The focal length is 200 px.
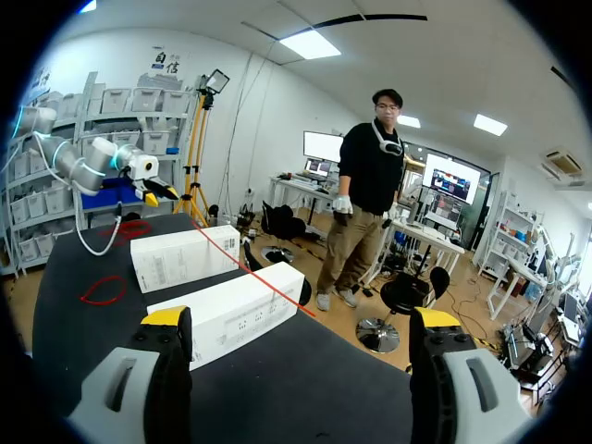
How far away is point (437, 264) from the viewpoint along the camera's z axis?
263.3 centimetres

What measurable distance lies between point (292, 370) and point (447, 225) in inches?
76.15

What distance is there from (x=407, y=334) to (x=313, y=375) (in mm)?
1482

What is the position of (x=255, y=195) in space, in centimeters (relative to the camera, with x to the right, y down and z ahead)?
(-76.2, -52.0, 319.8)

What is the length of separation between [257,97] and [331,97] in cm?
210.9

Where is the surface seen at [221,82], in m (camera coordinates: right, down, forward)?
(-0.787, -1.423, 1.423)

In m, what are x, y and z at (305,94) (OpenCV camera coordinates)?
(0.089, -2.539, 3.144)

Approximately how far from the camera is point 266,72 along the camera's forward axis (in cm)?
236.6

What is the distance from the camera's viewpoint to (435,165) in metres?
1.57

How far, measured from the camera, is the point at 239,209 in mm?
3035

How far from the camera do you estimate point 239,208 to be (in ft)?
9.94

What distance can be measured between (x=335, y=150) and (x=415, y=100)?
195.4 cm

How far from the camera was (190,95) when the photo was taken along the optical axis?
1.52 meters

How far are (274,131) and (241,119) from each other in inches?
26.48

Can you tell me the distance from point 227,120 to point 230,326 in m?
2.77

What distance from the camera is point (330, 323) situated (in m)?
1.36

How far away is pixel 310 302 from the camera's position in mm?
1570

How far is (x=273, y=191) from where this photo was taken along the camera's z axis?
2581mm

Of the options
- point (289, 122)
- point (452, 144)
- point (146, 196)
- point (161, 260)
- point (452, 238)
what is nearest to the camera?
point (161, 260)

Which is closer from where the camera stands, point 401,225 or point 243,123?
point 401,225

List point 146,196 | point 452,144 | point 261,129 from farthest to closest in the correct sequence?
point 452,144 > point 261,129 > point 146,196

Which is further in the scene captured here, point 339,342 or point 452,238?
point 452,238

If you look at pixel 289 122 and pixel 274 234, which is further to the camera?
pixel 289 122
